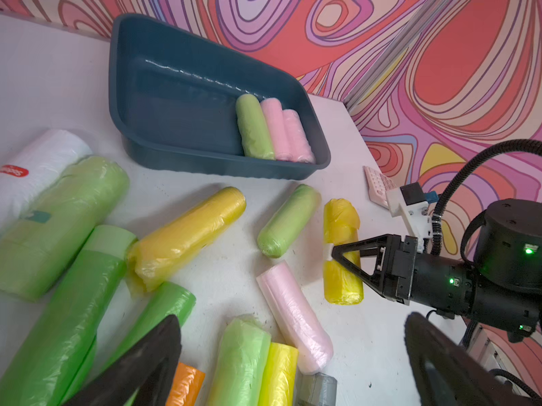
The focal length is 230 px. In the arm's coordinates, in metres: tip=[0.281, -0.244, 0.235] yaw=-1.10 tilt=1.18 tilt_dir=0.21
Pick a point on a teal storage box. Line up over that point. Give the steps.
Teal storage box: pixel (182, 88)
Going straight down, the gripper lands at: (179, 359)
Error right in the image: about -0.105 m
Error up in the image: about 0.384 m
Image right, in the arm's axes = (cos(yaw), sin(yaw)) = (cos(-1.10), sin(-1.10)) = (0.454, -0.891)
Image up, in the arm's axes = (-sin(yaw), cos(yaw)) = (0.891, 0.454)
Move = error right * image right + error up * image up = -0.105 * (0.454, -0.891) + 0.384 * (0.891, 0.454) = (0.294, 0.268) m
Target = tip + move = (0.281, -0.244) + (0.294, 0.268) = (0.575, 0.024) m
Length of the move = sqrt(0.294^2 + 0.268^2) = 0.398 m
Lined up before moving (within 0.02 m)? 0.398 >= 0.02, so no
